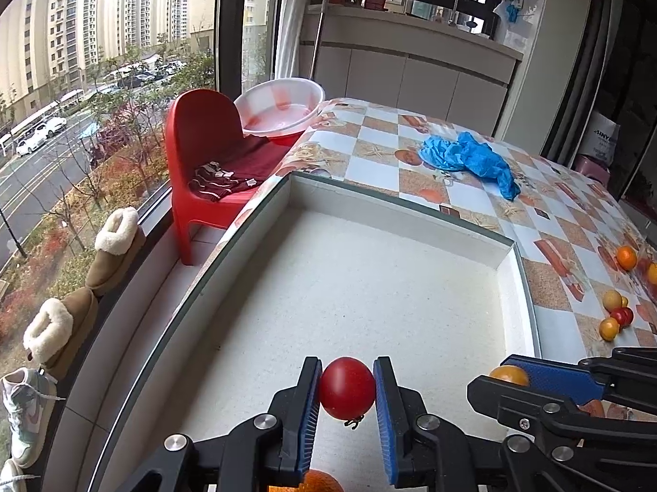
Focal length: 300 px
Q1. Depth comparison between the shallow white tray and the red tomato at (346, 389): which is farther? Answer in a sentence.
A1. Looking at the shallow white tray and the red tomato at (346, 389), the one further back is the shallow white tray.

Q2. is the red tomato at (346, 389) over 1 cm wide
A2. Yes

Q3. Can you measure the shallow white tray at (333, 270) to the red tomato at (346, 389)? Answer in a sentence.
A3. The 3D distance between the shallow white tray at (333, 270) and the red tomato at (346, 389) comes to 12.4 cm.

